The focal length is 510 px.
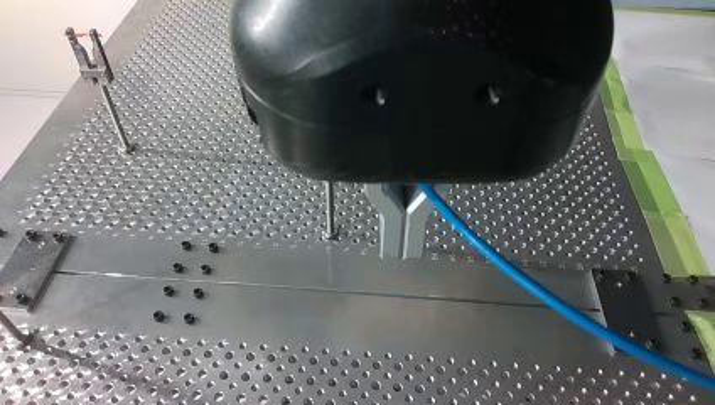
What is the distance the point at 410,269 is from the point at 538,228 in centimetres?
16.7

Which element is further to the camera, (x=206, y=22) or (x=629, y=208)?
(x=206, y=22)

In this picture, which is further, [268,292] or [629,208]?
[629,208]

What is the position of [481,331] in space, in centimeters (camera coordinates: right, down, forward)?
(11.9, 11.7, 51.1)

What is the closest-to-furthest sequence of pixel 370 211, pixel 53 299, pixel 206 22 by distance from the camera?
pixel 53 299 < pixel 370 211 < pixel 206 22

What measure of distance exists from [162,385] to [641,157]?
2.125 feet

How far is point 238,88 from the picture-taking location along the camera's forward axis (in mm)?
780

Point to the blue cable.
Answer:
(547, 296)

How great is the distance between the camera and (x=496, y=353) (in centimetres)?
49.6

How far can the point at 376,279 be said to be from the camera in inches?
21.69

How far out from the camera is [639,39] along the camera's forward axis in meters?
0.923

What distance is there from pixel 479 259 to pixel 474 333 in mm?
95

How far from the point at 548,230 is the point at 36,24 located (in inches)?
70.35

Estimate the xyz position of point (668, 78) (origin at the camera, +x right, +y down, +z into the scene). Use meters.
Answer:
(0.501, -0.222, 0.842)

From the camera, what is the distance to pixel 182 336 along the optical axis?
0.499m

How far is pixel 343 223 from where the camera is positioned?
1.978 feet

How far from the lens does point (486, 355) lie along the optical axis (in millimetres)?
494

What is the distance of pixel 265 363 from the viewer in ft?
1.582
